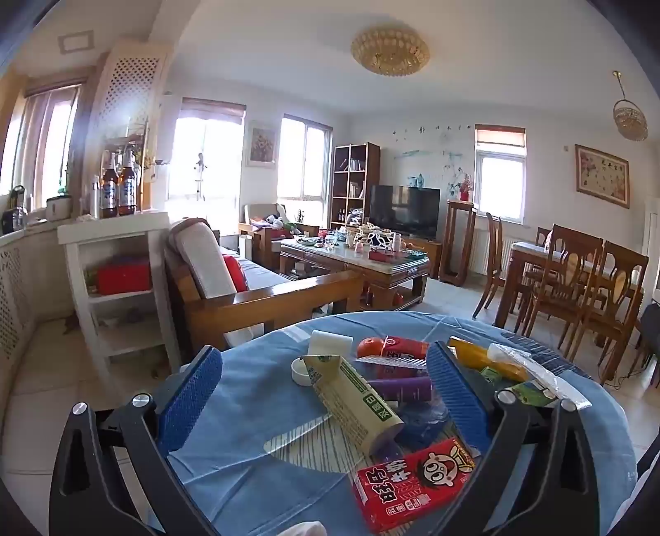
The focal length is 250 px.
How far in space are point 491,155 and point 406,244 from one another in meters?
2.148

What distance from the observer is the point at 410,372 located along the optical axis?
24.2 cm

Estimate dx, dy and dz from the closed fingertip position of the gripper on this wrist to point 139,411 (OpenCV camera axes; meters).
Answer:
(-0.056, 0.006, -0.077)

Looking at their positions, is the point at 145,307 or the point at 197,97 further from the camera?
the point at 197,97

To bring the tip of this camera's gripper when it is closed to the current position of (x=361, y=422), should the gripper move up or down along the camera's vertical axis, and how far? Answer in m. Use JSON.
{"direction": "down", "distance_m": 0.077}

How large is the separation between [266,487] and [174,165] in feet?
11.698

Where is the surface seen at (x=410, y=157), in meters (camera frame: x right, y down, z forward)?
(1.432, -1.978, 3.796)

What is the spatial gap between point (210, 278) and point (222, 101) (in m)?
3.359

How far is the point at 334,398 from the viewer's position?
0.663ft

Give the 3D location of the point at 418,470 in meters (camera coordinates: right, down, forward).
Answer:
(0.060, 0.126, 0.121)

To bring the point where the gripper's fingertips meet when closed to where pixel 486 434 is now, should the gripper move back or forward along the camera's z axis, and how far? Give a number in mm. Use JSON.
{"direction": "back", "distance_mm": 78}

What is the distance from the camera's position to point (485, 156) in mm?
2896

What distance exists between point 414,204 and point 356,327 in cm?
359.6

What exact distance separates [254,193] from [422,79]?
9.728 feet

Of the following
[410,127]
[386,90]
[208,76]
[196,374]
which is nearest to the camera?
[196,374]

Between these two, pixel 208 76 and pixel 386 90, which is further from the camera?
pixel 386 90

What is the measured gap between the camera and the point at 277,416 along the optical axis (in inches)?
8.25

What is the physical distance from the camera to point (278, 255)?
3.052 metres

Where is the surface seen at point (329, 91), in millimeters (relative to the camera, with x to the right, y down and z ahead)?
(64, -2966, 3343)

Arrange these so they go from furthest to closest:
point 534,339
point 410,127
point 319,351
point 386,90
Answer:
point 410,127, point 386,90, point 534,339, point 319,351

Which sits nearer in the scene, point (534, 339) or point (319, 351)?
point (319, 351)

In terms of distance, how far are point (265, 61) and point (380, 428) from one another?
3.627 m

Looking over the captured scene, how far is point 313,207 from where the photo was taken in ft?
14.773

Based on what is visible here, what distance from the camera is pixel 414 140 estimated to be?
367.6 cm

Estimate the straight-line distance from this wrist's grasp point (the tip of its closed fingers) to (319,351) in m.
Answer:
0.197

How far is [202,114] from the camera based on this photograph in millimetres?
2711

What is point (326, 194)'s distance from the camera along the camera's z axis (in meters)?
4.665
